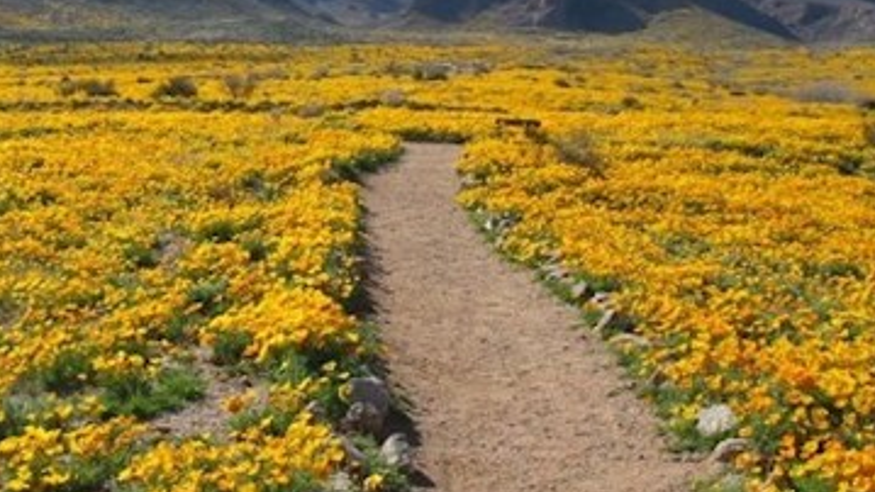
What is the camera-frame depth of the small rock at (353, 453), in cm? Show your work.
Edges: (340, 434), (365, 471)
Physical size parallel to the image plane ≈ 39.0 cm
Size in pixels = √((365 - 340)² + (471 - 434)²) = 45 px
Focal length ≈ 1240 px
Depth = focal length × physical size / size in pixels = 1240 × 39.0 / 45 = 1074.7 cm
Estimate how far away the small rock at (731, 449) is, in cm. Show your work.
Edges: (712, 460), (745, 437)
Physical size parallel to the image plane ≈ 36.4 cm
Size in pixels = √((745 - 712)² + (460 - 437)²) = 40 px
Depth = focal length × physical size / size in pixels = 1240 × 36.4 / 40 = 1128.4 cm
